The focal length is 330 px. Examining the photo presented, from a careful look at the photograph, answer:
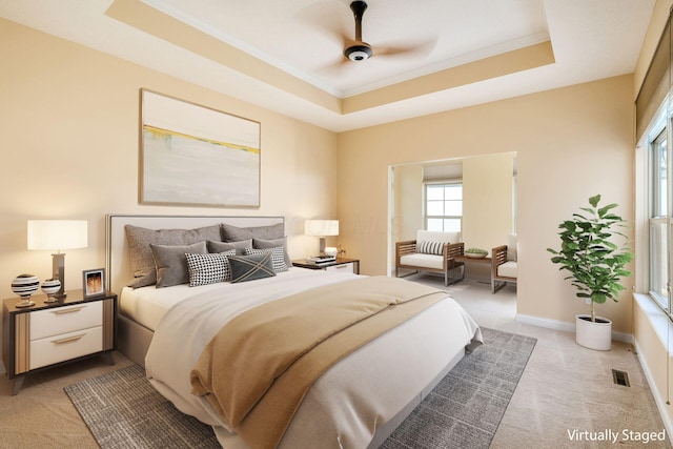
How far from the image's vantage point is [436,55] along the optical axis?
345 centimetres

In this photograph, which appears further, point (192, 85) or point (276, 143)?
point (276, 143)

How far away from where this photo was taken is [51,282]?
2.43 m

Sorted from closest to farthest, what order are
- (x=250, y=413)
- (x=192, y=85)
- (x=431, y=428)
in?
(x=250, y=413)
(x=431, y=428)
(x=192, y=85)

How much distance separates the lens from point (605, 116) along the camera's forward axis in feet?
10.8

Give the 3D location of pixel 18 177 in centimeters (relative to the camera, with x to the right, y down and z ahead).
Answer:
(-243, -36, 253)

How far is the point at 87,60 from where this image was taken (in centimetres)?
284

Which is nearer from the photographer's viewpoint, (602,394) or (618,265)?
(602,394)

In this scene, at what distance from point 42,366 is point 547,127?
498 centimetres

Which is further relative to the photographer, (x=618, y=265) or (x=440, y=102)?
(x=440, y=102)

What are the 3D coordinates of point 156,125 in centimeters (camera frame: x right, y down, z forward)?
(-178, -97, 326)

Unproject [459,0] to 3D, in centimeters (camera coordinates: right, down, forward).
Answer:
(96, -176, 259)

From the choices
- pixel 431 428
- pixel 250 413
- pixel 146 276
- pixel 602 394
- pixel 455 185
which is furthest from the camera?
pixel 455 185

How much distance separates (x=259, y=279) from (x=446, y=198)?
5120mm

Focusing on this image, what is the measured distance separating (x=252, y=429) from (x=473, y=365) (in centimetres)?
192

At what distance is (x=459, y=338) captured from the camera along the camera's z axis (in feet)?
8.12

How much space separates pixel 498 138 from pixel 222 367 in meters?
3.78

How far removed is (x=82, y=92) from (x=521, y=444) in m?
4.05

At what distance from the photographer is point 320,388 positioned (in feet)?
4.64

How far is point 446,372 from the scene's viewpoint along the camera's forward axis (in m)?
2.46

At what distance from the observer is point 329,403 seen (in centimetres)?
139

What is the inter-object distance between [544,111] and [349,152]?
2.67 meters

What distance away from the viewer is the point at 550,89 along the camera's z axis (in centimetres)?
358
